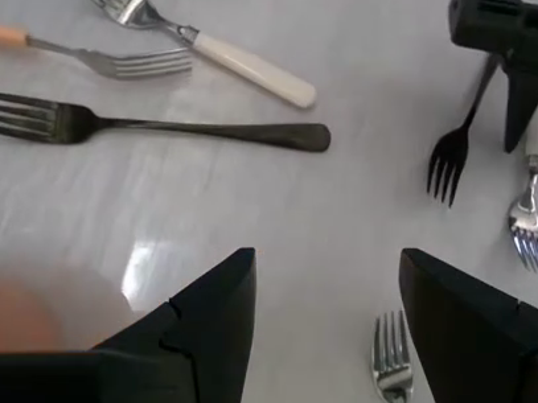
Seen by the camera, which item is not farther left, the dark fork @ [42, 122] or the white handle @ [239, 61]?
the white handle
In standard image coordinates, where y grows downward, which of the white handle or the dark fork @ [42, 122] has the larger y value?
the dark fork
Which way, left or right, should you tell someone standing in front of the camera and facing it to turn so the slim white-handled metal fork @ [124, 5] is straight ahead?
right
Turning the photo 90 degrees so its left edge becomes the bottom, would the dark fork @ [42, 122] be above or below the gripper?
below
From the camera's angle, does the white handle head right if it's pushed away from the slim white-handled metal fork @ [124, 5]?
yes
